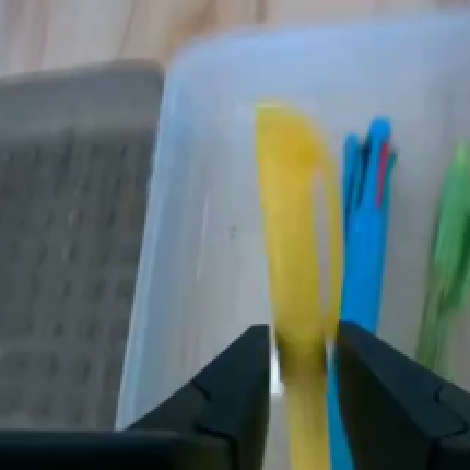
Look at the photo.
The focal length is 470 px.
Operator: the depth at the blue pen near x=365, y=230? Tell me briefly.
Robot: It's roughly 16.8 cm from the lens.
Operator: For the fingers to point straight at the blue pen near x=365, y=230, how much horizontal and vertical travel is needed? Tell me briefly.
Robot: Just 2.6 cm to the right and 1.0 cm up.
